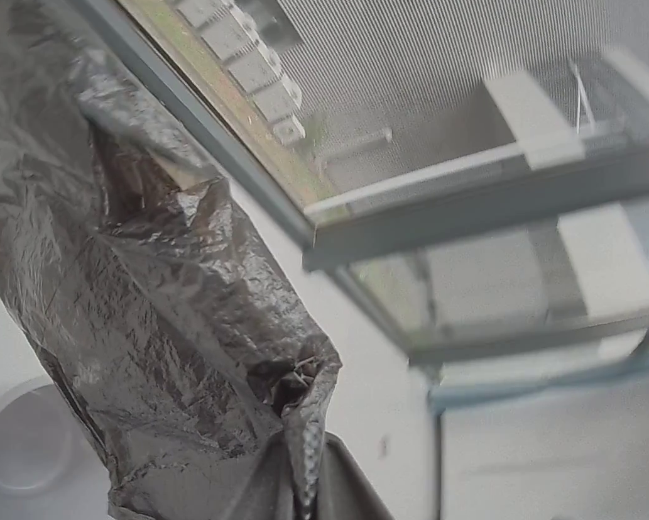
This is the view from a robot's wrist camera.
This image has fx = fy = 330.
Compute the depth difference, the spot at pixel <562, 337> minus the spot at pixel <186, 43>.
Roughly 1.22 meters
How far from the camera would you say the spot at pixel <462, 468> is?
Roughly 2.40 meters
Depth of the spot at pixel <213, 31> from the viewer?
Roughly 0.61 meters
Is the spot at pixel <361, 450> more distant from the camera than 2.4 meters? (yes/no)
No
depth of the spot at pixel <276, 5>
Roughly 0.57 meters
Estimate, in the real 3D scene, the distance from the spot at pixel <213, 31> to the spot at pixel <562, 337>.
Roughly 2.39 meters
